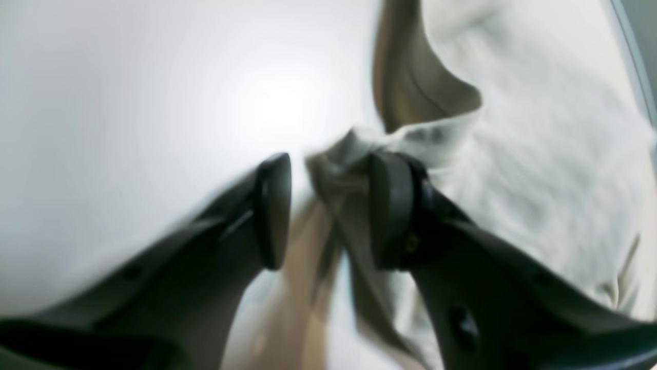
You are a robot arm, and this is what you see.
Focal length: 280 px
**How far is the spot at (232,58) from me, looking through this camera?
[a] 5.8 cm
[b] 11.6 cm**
b

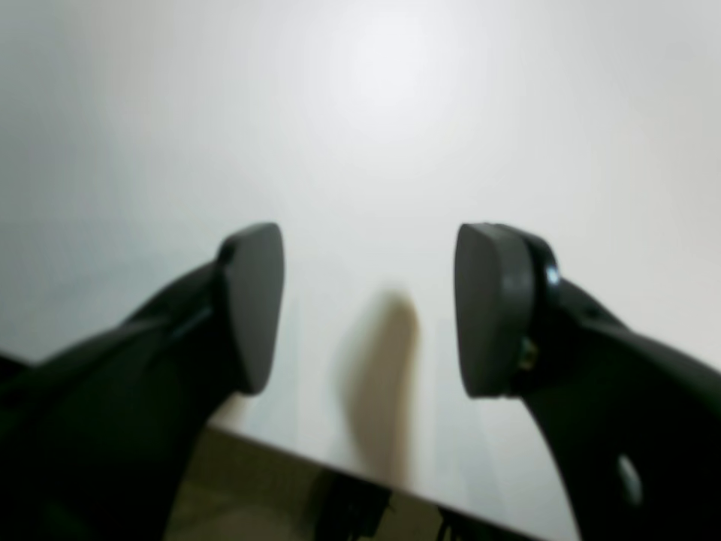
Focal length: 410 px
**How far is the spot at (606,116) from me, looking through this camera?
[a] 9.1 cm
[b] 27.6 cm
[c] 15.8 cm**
c

